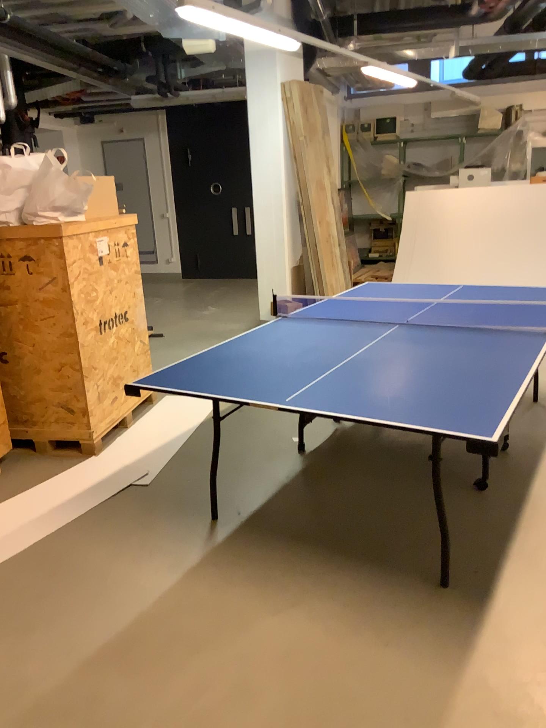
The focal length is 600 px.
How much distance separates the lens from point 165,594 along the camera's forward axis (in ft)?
7.75

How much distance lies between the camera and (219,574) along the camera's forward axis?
2.47 m

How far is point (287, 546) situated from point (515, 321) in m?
1.60

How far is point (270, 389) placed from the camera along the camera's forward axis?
2.33 metres

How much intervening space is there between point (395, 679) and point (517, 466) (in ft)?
5.20

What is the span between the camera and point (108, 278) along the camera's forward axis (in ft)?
12.6

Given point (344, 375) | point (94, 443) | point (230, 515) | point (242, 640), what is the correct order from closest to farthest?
1. point (242, 640)
2. point (344, 375)
3. point (230, 515)
4. point (94, 443)

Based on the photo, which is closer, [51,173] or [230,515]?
[230,515]

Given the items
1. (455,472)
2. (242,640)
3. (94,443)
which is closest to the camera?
(242,640)

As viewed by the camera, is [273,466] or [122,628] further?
[273,466]

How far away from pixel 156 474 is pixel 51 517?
63cm

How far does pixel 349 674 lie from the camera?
1938 millimetres

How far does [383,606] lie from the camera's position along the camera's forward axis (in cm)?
224

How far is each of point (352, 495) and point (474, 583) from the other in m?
0.82

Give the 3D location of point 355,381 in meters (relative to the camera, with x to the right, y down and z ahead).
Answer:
(0.33, 0.10, 2.40)

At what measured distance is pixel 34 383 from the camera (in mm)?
3637

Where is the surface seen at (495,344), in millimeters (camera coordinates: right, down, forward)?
(1027, -55, 2775)

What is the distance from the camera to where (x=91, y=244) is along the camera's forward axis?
361 centimetres

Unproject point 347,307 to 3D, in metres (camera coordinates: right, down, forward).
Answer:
(0.45, -0.30, 3.64)

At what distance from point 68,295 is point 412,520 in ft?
7.18

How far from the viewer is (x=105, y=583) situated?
8.04 feet

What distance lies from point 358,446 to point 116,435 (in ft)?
5.26

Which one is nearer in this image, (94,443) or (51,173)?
(51,173)
